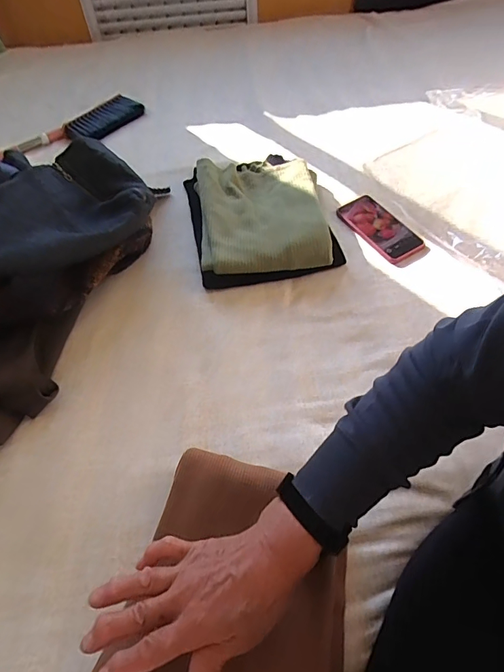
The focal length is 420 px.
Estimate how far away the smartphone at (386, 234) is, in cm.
78.5
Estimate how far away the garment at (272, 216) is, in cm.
78.7
